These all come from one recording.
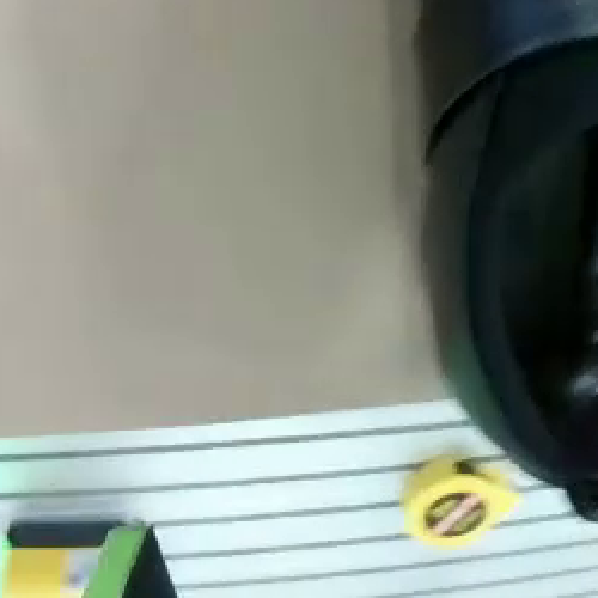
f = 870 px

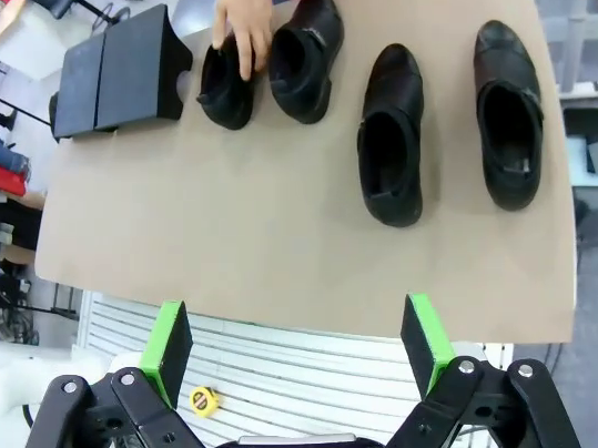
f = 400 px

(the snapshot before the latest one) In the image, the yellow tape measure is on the right.
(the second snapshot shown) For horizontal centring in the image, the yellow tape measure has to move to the right.
